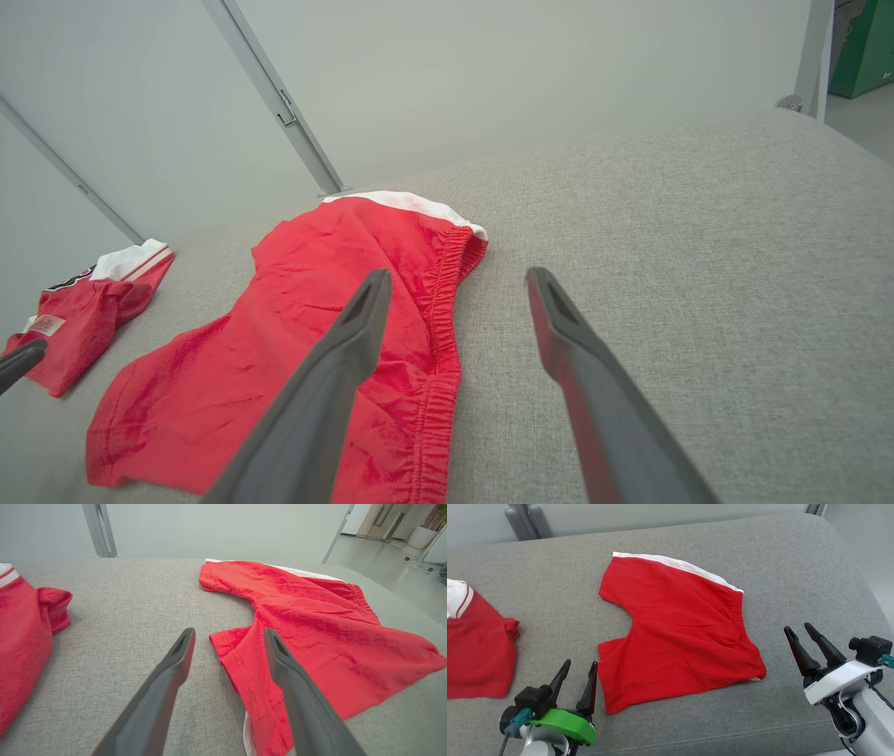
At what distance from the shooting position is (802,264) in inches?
6.71

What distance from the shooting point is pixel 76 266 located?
1001 millimetres

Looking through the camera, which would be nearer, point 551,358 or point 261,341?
point 551,358

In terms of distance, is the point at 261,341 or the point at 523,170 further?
the point at 523,170

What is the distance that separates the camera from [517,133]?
66.1 cm

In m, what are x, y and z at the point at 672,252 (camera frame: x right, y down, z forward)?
(0.134, 0.001, 0.204)

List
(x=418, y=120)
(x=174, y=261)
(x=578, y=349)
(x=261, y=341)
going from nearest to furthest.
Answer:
(x=578, y=349), (x=261, y=341), (x=174, y=261), (x=418, y=120)

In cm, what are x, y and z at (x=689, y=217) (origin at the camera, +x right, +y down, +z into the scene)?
(15.5, -2.0, 22.0)

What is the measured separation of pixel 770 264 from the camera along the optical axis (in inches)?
6.93

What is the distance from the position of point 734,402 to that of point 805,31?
0.61 m

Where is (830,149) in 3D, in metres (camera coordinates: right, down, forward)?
(0.265, -0.070, 0.227)

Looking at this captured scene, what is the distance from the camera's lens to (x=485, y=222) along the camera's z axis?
0.29m

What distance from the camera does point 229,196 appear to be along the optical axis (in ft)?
3.11

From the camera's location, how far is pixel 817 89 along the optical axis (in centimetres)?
47.5

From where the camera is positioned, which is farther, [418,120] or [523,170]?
[418,120]

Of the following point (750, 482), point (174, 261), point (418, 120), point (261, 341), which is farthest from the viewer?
point (418, 120)

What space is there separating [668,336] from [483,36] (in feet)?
1.86

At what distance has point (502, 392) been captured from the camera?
0.579ft

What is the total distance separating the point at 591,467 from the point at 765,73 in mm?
687

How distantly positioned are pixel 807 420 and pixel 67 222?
1.57m

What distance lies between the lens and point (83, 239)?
1.02 m

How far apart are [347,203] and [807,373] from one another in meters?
0.35

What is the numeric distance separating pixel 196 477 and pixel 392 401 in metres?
0.14
